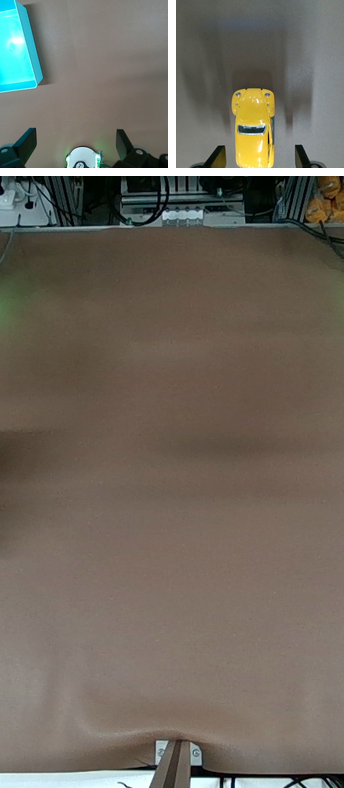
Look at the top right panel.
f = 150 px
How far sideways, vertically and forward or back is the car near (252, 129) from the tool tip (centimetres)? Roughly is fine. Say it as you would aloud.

Left: one centimetre, up: three centimetres, back: two centimetres

